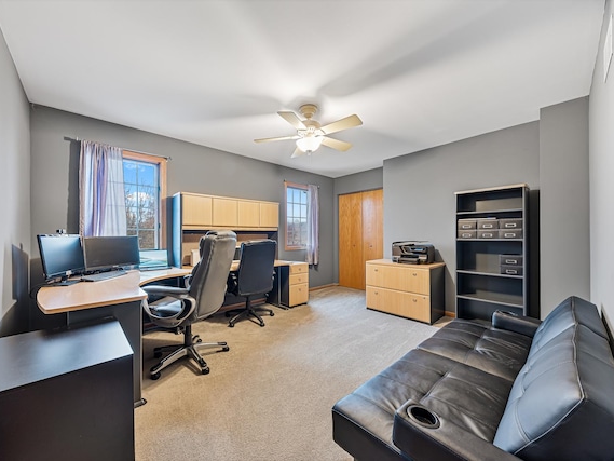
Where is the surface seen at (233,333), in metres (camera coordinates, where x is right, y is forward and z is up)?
(-0.88, 3.12, -1.22)

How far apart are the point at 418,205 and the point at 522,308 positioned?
6.08ft

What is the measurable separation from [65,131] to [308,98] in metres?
2.64

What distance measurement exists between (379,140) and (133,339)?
3588 mm

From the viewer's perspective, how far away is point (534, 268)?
3245 mm

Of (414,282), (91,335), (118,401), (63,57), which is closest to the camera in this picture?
(118,401)

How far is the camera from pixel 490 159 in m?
3.60

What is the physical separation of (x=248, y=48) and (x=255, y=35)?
134 millimetres

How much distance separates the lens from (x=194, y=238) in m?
3.73

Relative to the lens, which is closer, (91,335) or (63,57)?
(91,335)

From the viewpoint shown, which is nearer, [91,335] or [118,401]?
[118,401]

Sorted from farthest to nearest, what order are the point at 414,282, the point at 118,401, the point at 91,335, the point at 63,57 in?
the point at 414,282, the point at 63,57, the point at 91,335, the point at 118,401

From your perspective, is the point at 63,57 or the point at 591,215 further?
the point at 591,215

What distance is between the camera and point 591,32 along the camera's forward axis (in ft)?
6.09

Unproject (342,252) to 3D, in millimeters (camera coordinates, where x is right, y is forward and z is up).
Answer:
(777, 5980, -481)

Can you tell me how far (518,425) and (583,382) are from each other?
227 millimetres

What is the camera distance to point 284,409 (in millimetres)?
1806

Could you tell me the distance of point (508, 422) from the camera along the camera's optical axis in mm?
931

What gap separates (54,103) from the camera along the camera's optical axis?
257cm

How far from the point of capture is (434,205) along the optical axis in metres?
4.12

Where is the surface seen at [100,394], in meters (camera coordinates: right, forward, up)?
(-1.00, 1.24, -0.79)

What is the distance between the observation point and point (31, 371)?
1.14 m

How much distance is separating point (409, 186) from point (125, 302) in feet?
13.5
